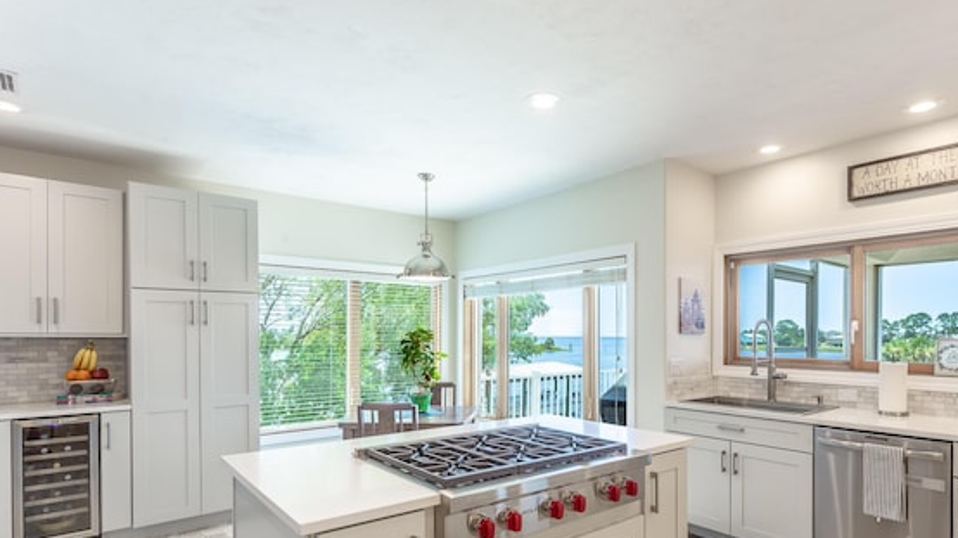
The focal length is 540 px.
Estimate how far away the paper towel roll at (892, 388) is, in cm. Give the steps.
Opposite edges: (893, 361), (893, 415)
Actual size ≈ 32.2 cm
Size in the image = 415 − 361 = 54 px
Distance = focal length × actual size / size in the image = 540 × 32.2 / 54 = 322.0 cm
